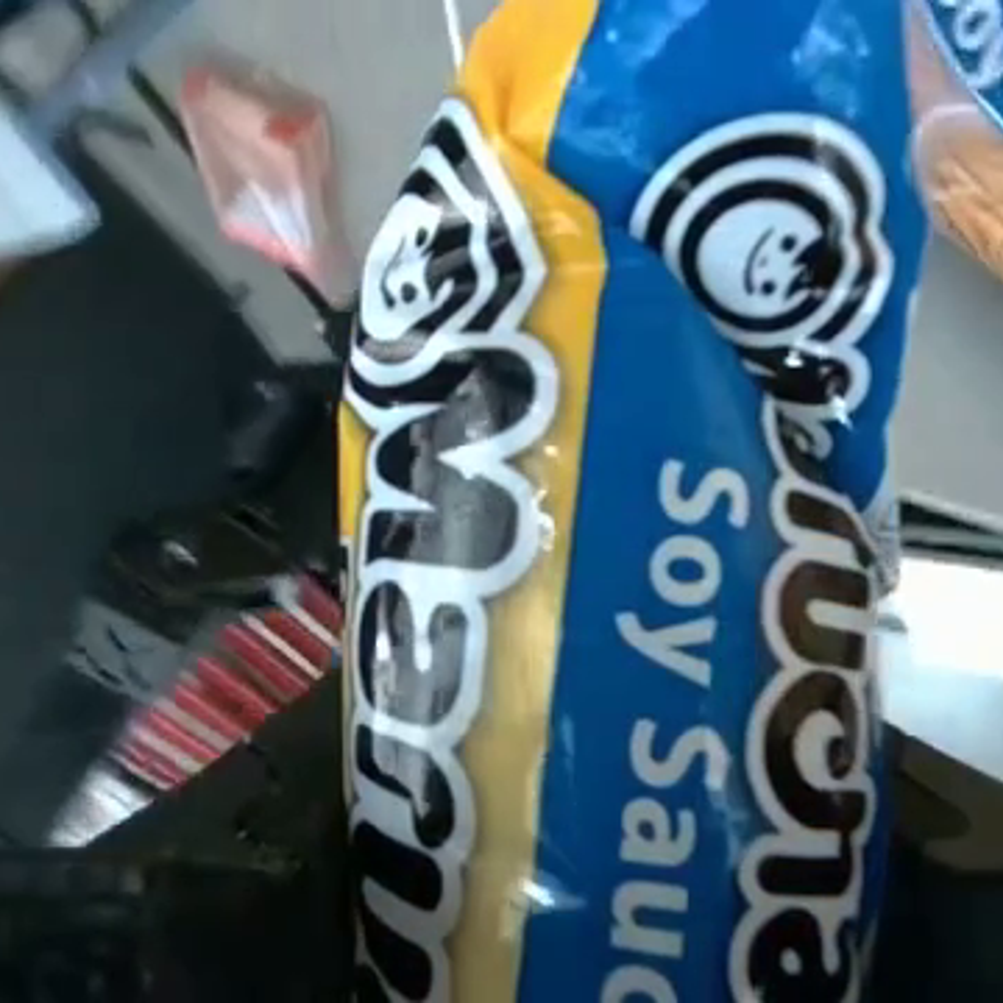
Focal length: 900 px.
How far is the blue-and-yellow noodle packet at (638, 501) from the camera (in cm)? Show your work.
True size ≈ 4.0 cm
Endpoints: (344, 501), (892, 501)
Apparent size = 892 - 344 = 548 px
Distance = focal length · true size / apparent size = 900 · 4.0 / 548 = 6.6 cm
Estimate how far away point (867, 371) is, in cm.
6.3
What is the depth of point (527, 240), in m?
0.063
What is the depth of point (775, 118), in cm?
6.0
